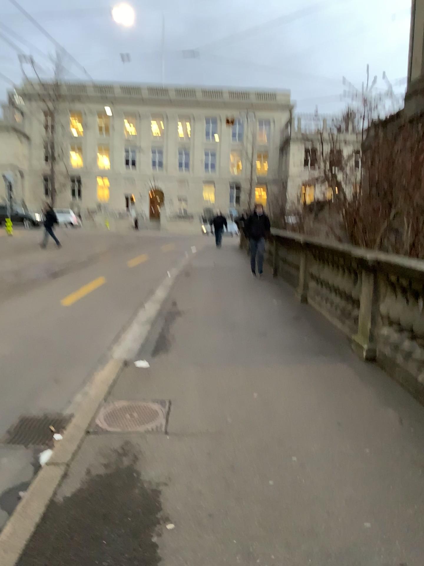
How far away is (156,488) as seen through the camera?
8.30 ft

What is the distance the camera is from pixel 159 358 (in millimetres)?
4828

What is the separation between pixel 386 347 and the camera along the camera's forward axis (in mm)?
4531

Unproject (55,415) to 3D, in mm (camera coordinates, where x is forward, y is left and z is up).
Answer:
(3717, 1240, -1103)

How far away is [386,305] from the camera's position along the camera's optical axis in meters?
4.60

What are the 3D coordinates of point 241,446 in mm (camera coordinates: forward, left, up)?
(3000, -190, -1089)

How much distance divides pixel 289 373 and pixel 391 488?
1.87m

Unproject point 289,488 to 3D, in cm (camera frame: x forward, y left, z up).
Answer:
(255, -43, -115)

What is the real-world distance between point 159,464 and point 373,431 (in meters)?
1.50

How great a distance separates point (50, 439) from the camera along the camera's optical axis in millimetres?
3244

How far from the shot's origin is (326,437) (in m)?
3.13

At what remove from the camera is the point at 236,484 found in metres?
2.58

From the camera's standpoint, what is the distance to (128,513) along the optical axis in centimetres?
232

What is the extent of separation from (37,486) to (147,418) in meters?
1.00

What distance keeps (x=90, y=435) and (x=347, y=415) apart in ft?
6.06

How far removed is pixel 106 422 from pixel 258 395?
125 cm

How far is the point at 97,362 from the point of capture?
196 inches
